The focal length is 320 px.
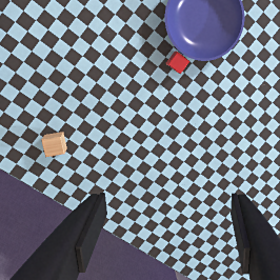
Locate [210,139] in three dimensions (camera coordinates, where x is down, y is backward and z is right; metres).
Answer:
(-0.001, -0.461, 0.104)

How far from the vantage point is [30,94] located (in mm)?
421

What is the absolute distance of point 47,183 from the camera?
45.9 cm

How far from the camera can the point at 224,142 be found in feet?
1.522

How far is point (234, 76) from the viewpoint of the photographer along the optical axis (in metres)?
0.435

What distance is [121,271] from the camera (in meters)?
0.922

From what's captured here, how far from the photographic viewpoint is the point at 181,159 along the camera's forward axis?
46.6 cm

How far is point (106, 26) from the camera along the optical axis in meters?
0.403

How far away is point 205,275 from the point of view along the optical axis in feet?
1.743

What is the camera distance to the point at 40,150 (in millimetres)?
444
